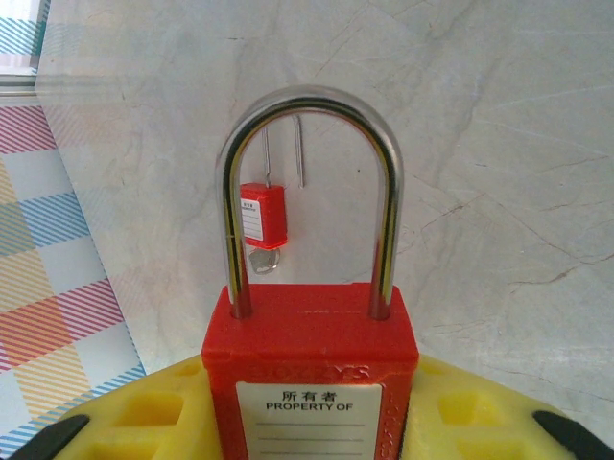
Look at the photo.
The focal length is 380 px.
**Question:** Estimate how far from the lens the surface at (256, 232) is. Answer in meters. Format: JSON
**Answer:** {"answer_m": 0.281}

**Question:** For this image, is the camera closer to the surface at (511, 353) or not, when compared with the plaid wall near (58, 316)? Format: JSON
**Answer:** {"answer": true}

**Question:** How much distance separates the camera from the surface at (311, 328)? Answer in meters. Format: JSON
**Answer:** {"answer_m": 0.072}

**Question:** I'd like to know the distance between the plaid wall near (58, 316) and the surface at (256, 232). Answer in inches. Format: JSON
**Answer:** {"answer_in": 21.5}

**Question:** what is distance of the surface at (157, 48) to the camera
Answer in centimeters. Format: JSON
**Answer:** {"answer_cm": 34.7}

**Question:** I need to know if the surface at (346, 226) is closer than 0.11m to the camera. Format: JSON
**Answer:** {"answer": false}

